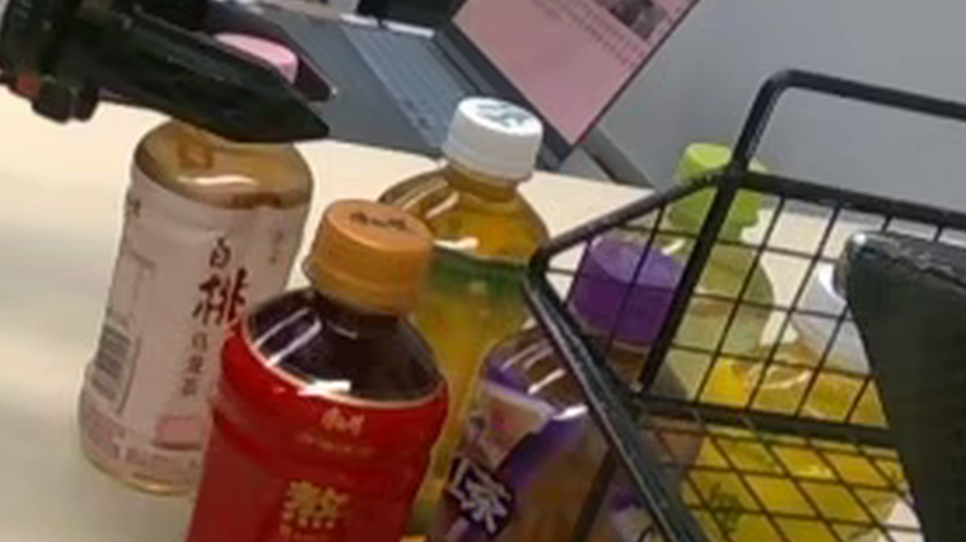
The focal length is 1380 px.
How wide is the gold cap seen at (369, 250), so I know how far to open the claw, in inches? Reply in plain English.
The physical width of the gold cap seen at (369, 250) comes out to 1.1 inches.
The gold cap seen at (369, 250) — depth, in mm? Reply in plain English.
The range from the camera to the gold cap seen at (369, 250) is 343 millimeters.
